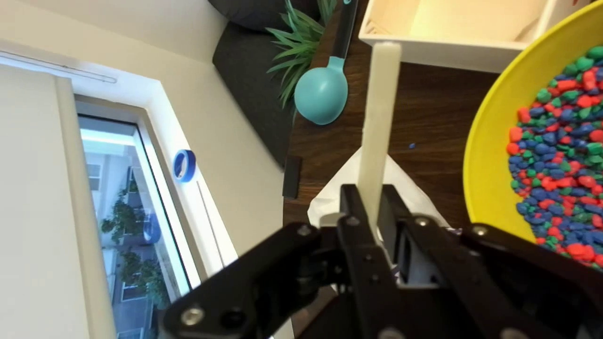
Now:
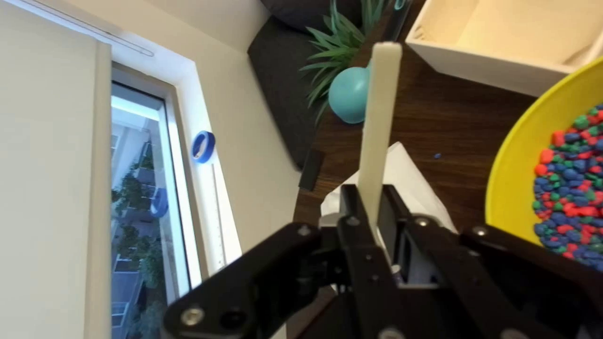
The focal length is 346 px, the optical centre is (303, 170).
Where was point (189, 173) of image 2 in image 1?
[175, 193]
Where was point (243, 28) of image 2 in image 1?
[203, 38]
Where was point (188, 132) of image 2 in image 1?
[167, 153]
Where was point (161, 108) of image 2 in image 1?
[135, 133]
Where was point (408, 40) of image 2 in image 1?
[361, 36]
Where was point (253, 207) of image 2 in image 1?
[245, 218]
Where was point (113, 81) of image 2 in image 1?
[79, 114]
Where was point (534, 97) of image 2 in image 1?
[494, 74]
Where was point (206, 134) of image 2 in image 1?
[185, 153]
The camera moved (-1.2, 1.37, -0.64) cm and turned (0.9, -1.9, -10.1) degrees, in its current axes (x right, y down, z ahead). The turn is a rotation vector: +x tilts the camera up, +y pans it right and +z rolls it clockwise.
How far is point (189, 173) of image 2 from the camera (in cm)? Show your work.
Same point in image 1: (175, 193)
Lens distortion: small
Without the rotation = (175, 193) rotated by (-0.9, 1.9, 10.1) degrees = (185, 177)
Disparity in x = 185 - 189 = -4 px, too small to triangulate
Depth ≈ 106.0 cm
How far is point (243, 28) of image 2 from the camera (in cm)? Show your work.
Same point in image 1: (203, 38)
Lens distortion: small
Without the rotation = (203, 38) rotated by (-0.9, 1.9, 10.1) degrees = (240, 31)
Disparity in x = 240 - 243 = -3 px, too small to triangulate
Depth ≈ 145.4 cm
